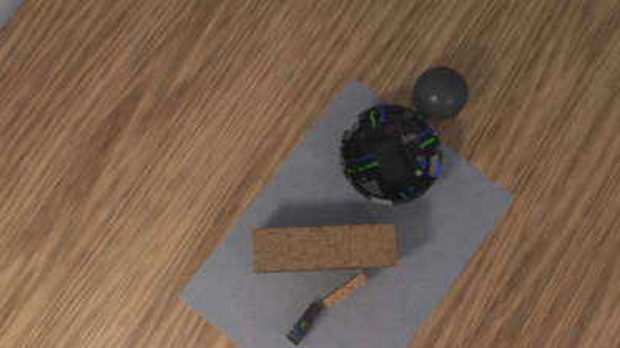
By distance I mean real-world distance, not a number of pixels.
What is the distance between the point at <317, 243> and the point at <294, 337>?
11.9 cm

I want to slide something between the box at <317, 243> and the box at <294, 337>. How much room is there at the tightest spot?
3.6 cm

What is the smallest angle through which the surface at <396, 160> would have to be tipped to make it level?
0°

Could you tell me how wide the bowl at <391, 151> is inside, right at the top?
11.3 cm

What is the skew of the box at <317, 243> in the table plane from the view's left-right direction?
3°

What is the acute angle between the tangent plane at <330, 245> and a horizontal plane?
0°

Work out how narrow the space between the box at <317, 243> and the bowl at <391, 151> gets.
2.5 cm

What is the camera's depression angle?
79°

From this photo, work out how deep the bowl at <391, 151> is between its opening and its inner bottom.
3.9 cm

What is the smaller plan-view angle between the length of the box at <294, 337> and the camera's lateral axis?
52°

